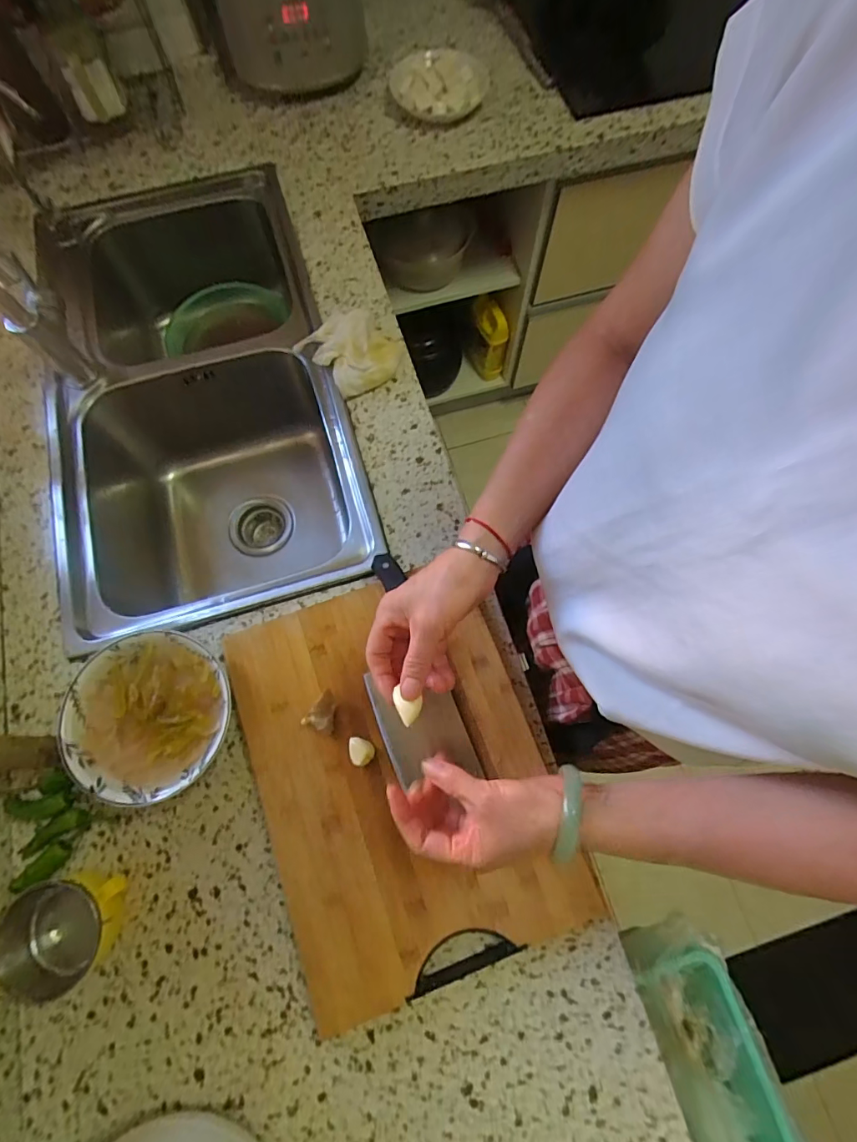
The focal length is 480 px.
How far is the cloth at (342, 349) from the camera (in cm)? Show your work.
Edges: (322, 324), (386, 383)
Real size ~ 12.4 cm
Size in pixels = sqrt((386 - 322)**2 + (383 - 324)**2) = 87 px
Depth = focal length * real size / size in pixels = 480 * 12.4 / 87 = 68.4 cm
